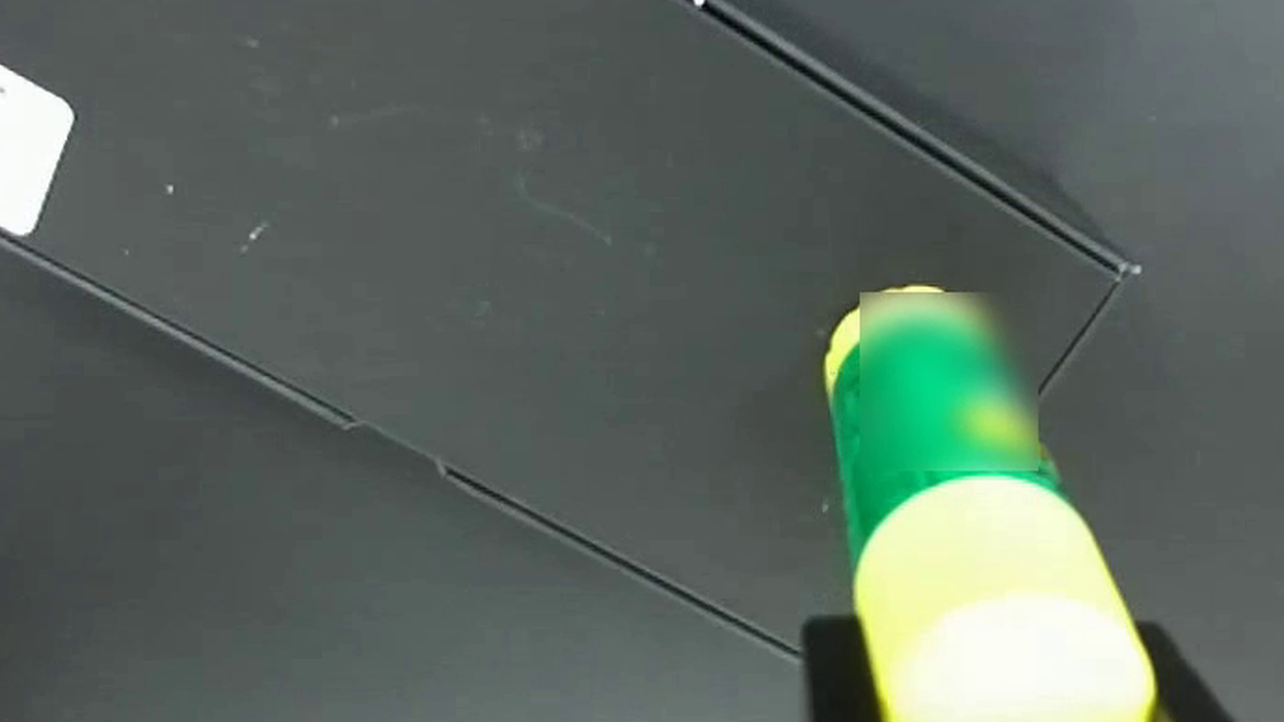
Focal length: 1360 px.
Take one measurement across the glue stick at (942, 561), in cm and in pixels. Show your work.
Actual span ≈ 2.8 cm
Endpoints: (855, 582), (1087, 528)
Span in pixels = sqrt((1087 - 855)^2 + (582 - 528)^2) = 238 px
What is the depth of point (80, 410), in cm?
33.6
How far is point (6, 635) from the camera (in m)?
0.37
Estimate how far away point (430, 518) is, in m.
0.35
